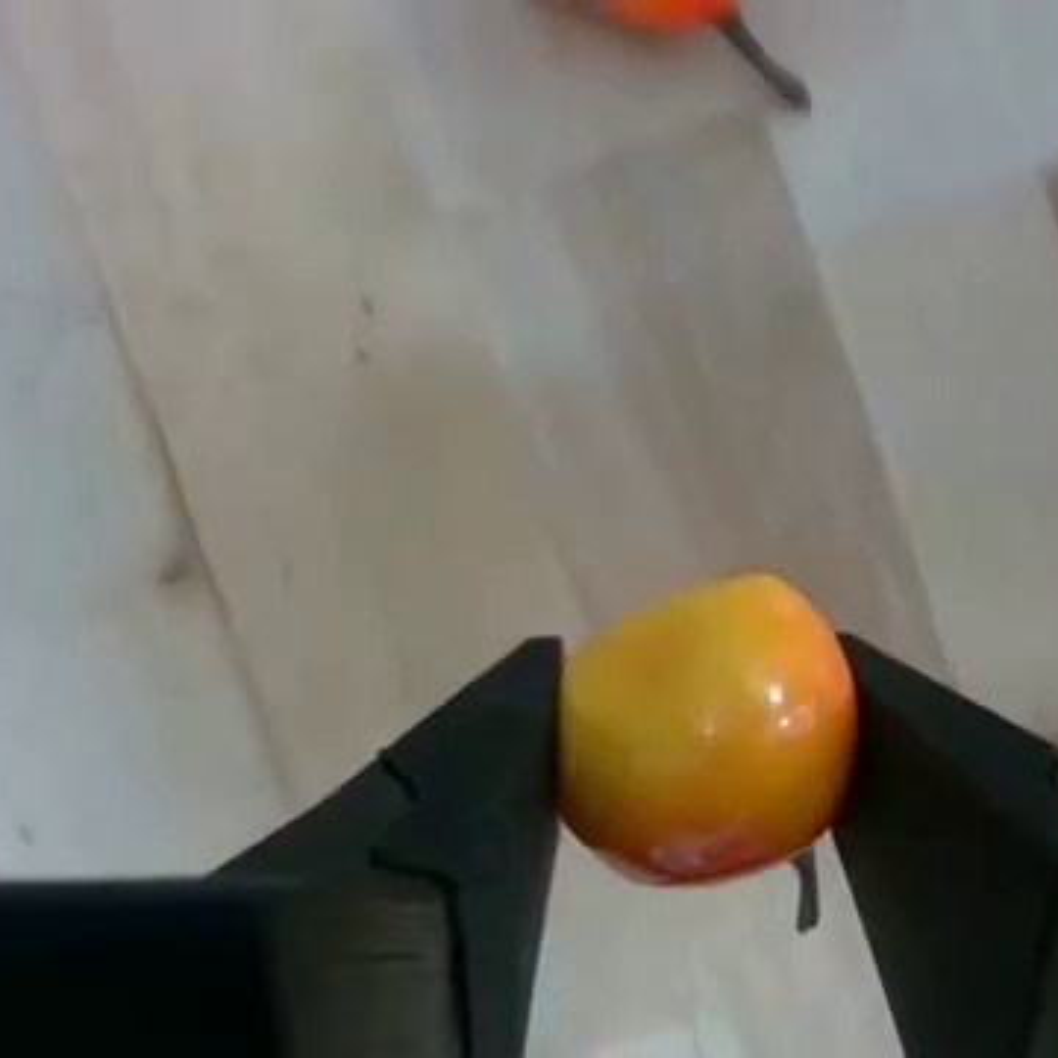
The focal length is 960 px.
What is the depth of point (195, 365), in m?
0.12
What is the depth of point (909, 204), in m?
0.12
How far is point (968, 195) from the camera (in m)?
0.12
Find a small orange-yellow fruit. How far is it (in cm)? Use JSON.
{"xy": [706, 727], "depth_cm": 8.3}
